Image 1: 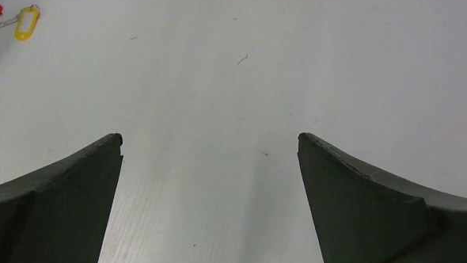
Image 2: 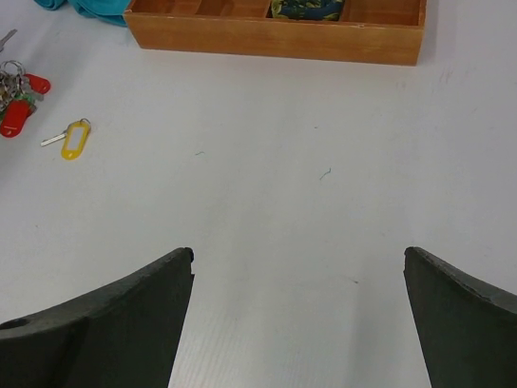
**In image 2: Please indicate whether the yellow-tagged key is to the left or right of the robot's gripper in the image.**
left

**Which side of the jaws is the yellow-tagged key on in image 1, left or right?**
left

